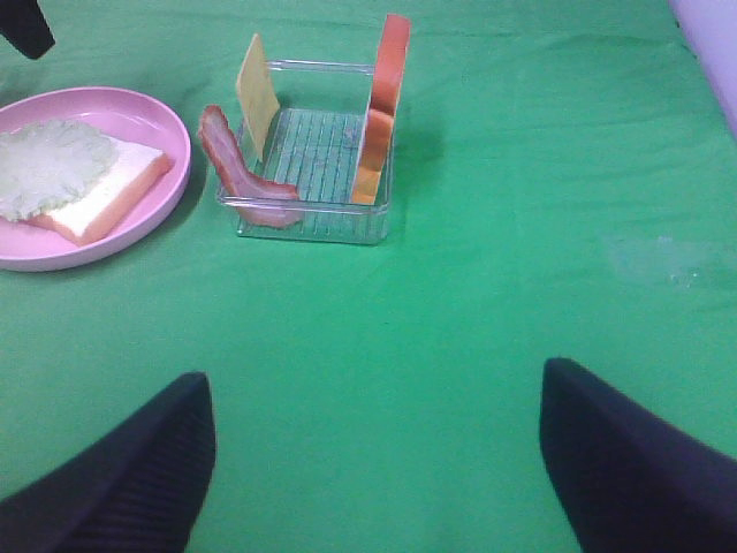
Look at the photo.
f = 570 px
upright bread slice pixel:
385,111
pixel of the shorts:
No shorts in view
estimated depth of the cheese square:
51.7 cm
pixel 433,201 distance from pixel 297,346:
18.0 cm
